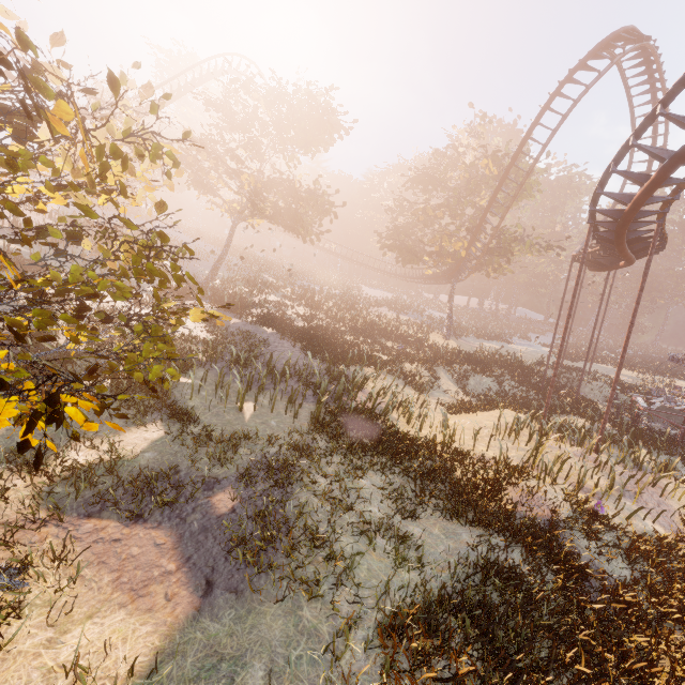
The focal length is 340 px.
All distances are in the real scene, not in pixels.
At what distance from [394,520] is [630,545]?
256 inches

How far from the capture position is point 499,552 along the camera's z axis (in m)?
7.43

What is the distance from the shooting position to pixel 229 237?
25219mm

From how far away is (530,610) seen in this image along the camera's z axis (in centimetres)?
597

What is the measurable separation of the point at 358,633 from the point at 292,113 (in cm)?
2509

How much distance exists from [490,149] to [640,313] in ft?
150

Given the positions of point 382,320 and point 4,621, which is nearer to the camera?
point 4,621

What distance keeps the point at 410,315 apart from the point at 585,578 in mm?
39672

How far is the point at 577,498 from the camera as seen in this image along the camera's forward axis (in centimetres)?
980

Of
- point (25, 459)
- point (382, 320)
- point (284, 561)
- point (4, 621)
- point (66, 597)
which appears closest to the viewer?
point (4, 621)

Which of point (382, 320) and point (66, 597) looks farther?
point (382, 320)

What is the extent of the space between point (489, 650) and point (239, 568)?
3709 mm

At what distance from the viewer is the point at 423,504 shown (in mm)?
9086

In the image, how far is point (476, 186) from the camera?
29984mm

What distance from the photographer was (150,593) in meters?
4.69

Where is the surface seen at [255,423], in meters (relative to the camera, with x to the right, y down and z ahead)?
(-2.51, 2.32, 9.84)

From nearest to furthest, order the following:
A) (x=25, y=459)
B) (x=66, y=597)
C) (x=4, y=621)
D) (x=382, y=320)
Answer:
(x=4, y=621) < (x=66, y=597) < (x=25, y=459) < (x=382, y=320)

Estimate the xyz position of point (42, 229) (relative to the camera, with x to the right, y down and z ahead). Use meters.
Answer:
(-3.70, -1.39, 4.23)

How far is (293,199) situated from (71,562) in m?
20.1

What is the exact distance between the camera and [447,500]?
888cm

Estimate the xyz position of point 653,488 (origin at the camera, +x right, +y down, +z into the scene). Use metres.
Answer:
(11.31, 5.31, 12.45)

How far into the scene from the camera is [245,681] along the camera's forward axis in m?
3.85

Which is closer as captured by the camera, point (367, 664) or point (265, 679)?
point (265, 679)
